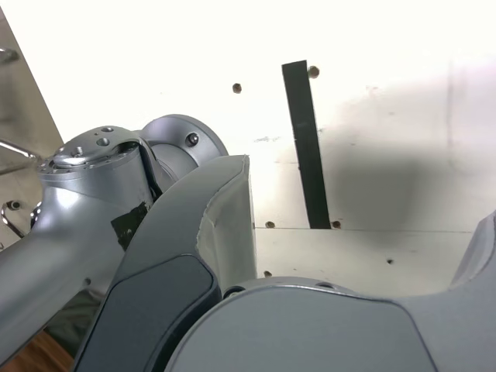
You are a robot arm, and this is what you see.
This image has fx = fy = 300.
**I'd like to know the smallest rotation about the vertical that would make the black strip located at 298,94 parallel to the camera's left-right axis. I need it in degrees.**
76

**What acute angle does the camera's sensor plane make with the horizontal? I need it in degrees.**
34

